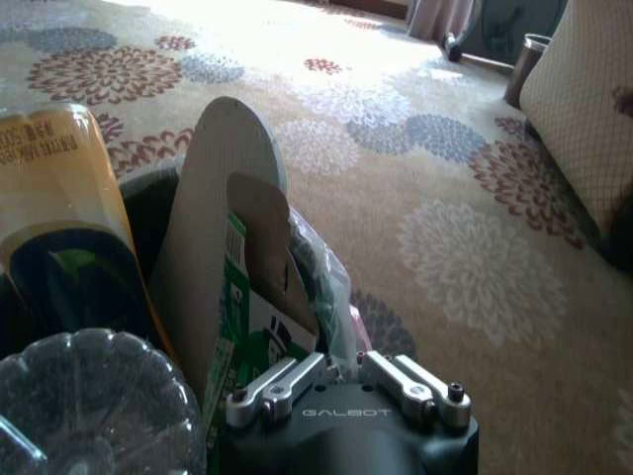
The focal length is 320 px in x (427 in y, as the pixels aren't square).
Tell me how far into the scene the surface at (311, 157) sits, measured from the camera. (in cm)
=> 112.1 centimeters
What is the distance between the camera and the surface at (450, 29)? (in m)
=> 2.490 meters
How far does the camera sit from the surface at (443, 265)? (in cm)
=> 85.0 centimeters
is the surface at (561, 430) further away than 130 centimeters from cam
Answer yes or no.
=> no
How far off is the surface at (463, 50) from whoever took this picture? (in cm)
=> 226.6 centimeters
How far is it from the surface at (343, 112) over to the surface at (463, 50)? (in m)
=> 1.381 meters
